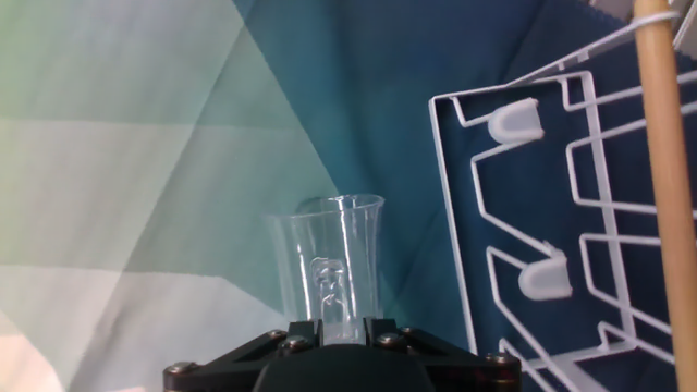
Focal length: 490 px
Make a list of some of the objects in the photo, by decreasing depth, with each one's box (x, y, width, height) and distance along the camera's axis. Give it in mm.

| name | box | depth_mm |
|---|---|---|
| white wire dish rack | [429, 12, 249, 379] | 241 |
| wooden stick | [634, 0, 63, 392] | 217 |

